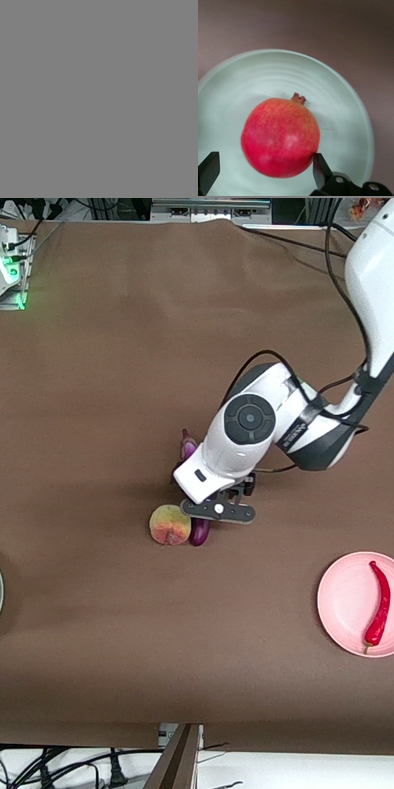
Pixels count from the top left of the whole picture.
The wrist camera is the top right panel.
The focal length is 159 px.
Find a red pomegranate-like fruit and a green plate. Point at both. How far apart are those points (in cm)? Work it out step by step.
Red pomegranate-like fruit: pixel (280, 137), depth ≈ 13.5 cm
Green plate: pixel (219, 110), depth ≈ 20.6 cm
Offset across the image ≈ 8.0 cm
Depth offset = 20.6 - 13.5 = 7.1 cm
Straight-line distance = √(offset across the image² + depth offset²) = √(8.0² + 7.1²) = 10.7 cm
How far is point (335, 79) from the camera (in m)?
0.188
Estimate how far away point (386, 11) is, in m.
0.199
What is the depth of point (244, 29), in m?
0.212
